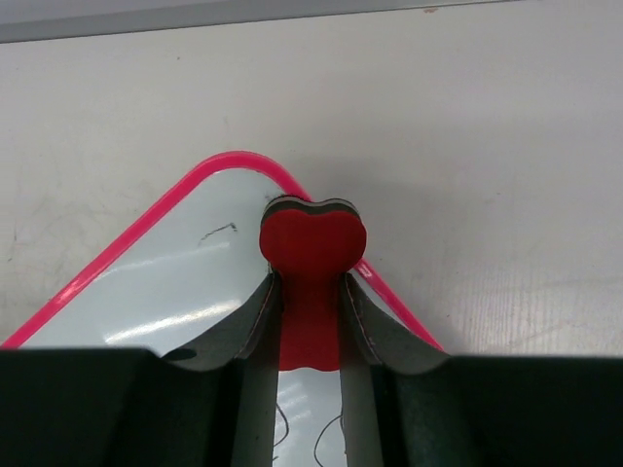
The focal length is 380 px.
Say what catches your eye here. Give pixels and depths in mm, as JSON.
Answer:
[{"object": "red eraser", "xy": [312, 237], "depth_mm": 139}]

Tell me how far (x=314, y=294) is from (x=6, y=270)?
0.46m

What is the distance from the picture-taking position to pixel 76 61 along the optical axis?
1.379 ft

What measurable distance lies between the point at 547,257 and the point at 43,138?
516 millimetres

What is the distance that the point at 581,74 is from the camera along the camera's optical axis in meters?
0.27

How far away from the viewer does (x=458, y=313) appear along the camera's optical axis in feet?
0.92

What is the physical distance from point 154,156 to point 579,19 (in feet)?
1.22

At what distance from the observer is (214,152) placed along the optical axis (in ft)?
1.17

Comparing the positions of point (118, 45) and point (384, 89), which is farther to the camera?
point (118, 45)

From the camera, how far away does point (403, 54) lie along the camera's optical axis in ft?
1.00

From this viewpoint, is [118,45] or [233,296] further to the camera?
[118,45]

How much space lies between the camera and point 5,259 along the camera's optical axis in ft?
1.44

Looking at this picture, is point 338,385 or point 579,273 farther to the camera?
point 579,273

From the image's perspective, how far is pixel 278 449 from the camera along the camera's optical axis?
21.1cm

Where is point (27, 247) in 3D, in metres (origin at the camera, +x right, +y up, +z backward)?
(-0.324, -0.010, -0.428)

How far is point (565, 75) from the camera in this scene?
0.27 meters

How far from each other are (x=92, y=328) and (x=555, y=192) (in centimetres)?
29.7

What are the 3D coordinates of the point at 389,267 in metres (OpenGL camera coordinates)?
(0.061, -0.022, -0.298)
